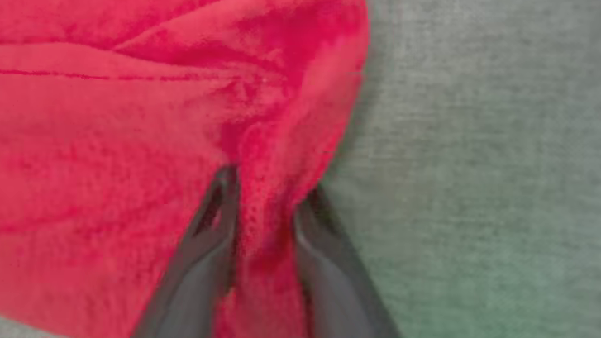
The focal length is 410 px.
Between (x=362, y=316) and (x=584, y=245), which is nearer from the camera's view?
(x=362, y=316)

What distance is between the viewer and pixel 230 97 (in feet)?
0.30

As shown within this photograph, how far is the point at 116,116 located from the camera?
9.7 centimetres

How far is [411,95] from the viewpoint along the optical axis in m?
0.09

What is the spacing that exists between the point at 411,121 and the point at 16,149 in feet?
0.34

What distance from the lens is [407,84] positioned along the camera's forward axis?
93 mm

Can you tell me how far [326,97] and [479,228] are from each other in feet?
0.15

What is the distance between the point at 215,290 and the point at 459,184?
0.06 meters

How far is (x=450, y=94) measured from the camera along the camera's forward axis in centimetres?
9.2

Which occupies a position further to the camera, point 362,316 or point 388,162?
point 388,162

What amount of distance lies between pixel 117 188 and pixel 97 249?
0.02 metres

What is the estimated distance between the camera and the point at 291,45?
3.60 inches

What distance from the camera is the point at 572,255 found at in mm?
91

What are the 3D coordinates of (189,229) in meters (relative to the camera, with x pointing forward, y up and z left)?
(0.079, -0.012, 0.022)

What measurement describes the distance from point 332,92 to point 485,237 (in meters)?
0.05

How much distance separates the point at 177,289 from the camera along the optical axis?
0.224 feet

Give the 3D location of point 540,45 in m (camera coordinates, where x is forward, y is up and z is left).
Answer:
(0.089, 0.026, -0.051)

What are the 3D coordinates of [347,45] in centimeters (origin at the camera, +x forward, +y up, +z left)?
(8.9, 2.7, -1.0)

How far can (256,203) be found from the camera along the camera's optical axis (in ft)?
0.30

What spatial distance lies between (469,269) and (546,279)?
0.61 inches
